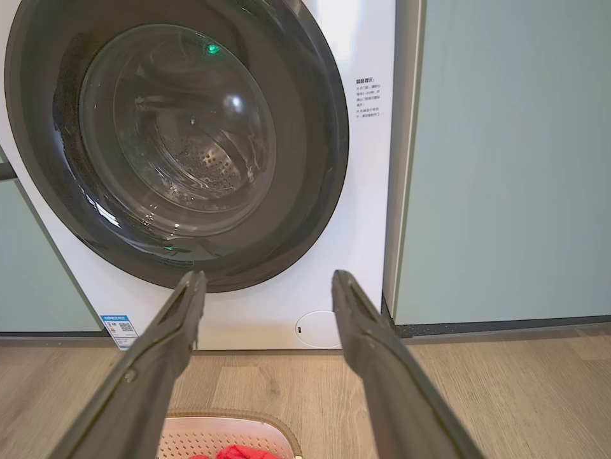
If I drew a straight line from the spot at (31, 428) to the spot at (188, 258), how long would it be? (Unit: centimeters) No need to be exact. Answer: 52
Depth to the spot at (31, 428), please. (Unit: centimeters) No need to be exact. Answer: 57
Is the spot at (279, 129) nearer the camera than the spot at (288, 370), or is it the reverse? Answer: spot at (279, 129)
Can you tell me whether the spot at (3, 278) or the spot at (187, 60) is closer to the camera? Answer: spot at (187, 60)
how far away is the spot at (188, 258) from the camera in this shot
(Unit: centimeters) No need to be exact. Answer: 52
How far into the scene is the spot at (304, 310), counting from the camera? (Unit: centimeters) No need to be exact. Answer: 62
